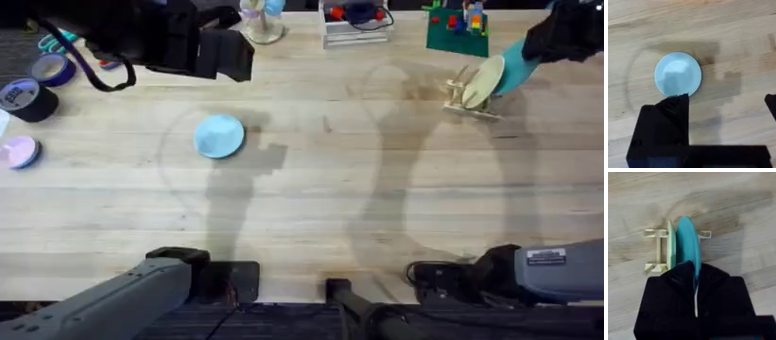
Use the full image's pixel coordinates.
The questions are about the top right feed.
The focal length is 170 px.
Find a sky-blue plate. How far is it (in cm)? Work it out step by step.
Pixel: (678, 74)
Edge pixels: (654, 74), (701, 73)
Apparent span = √((701 - 654)² + (74 - 73)²) = 47 px
True span ≈ 11.6 cm
Distance from the camera = focal length · true span / apparent span = 170 · 11.6 / 47 = 42.0 cm
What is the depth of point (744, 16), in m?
0.416
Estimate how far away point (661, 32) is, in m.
0.411
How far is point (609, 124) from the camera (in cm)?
43.2
